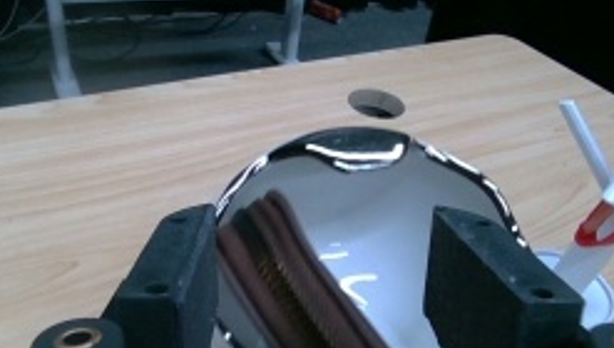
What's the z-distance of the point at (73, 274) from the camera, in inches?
11.1
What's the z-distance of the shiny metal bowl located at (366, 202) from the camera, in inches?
9.9
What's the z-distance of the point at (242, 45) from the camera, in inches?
80.5
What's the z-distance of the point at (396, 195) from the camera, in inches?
9.7
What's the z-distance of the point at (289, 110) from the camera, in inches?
17.8
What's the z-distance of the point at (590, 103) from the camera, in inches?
21.4
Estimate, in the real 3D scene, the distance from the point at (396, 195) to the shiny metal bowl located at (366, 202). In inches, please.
0.6
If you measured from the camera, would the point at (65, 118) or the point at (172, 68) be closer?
point at (65, 118)
